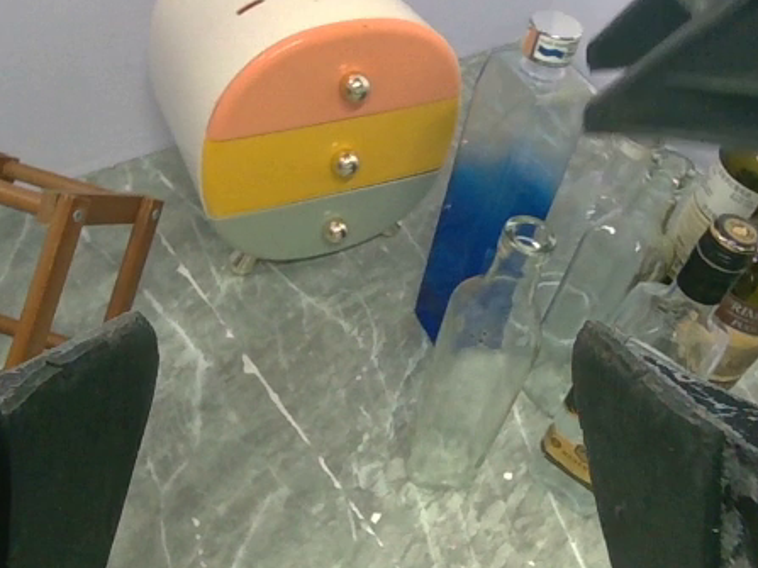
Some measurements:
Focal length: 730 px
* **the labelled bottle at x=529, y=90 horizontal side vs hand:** Right
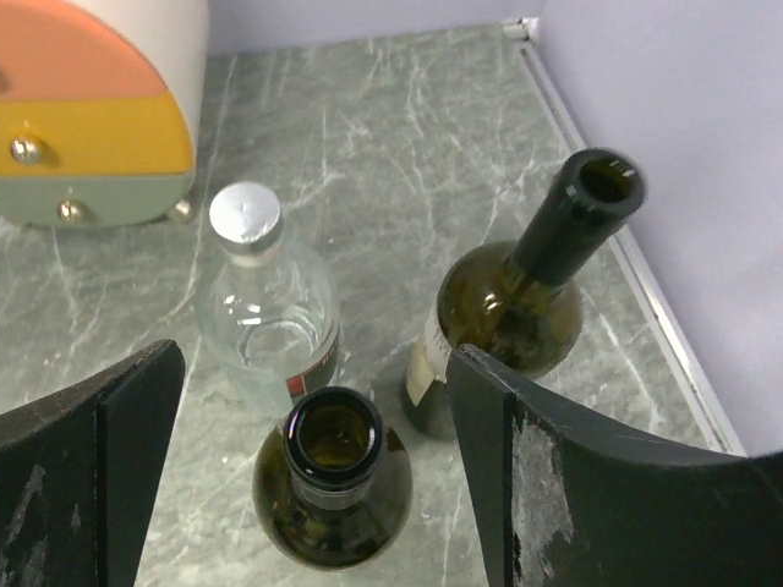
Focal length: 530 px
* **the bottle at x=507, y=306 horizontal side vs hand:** Right
